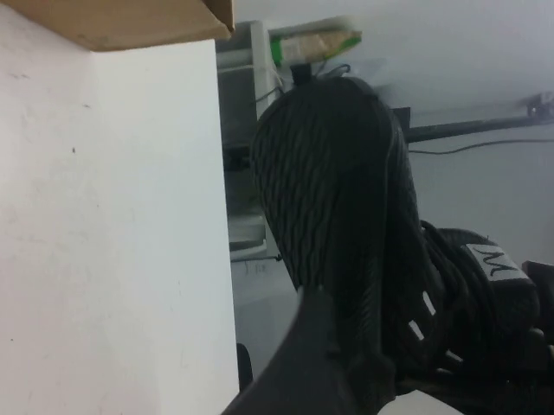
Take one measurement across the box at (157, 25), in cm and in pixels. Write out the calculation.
Real size ~ 13.9 cm
Edge pixels: (42, 25), (233, 25)
Apparent size = 233 - 42 = 191 px
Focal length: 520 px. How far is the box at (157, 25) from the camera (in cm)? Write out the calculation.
Depth = focal length * real size / apparent size = 520 * 13.9 / 191 = 37.8 cm
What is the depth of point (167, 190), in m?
0.585
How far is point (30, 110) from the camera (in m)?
0.369
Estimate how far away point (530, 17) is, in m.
1.331
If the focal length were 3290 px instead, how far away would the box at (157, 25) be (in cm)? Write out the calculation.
Depth = focal length * real size / apparent size = 3290 * 13.9 / 191 = 239.4 cm
